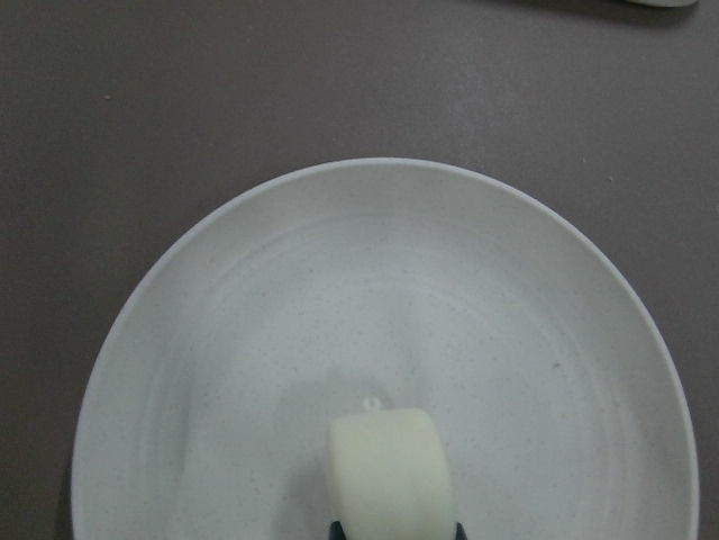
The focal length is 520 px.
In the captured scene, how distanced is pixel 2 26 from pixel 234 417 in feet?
0.650

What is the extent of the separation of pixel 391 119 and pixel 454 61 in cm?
4.7

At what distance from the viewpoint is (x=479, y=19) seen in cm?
25.7

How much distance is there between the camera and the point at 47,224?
0.201 m

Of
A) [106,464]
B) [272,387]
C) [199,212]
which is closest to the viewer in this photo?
[106,464]

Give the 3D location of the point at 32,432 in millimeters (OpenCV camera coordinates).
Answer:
(-112, 55, 178)

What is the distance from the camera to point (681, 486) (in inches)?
6.93

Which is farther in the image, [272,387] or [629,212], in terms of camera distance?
[629,212]

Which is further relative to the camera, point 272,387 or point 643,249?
point 643,249

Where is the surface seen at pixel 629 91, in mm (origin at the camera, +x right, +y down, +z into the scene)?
(131, -88, 254)

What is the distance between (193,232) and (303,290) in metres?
0.046

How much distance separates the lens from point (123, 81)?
0.735 ft

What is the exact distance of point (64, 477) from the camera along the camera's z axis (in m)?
0.175

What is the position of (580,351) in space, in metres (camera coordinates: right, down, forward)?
(0.084, 0.030, 0.200)

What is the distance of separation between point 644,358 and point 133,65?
238 millimetres

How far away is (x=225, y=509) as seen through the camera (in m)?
0.174

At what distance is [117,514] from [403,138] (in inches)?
6.99

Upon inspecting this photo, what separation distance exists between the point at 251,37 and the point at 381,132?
7.5cm

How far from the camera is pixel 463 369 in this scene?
19.8 cm

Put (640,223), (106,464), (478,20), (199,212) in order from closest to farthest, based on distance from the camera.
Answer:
(106,464), (199,212), (640,223), (478,20)

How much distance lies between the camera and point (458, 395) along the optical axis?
195 mm

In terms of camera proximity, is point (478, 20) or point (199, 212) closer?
point (199, 212)

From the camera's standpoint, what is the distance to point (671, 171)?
242 mm
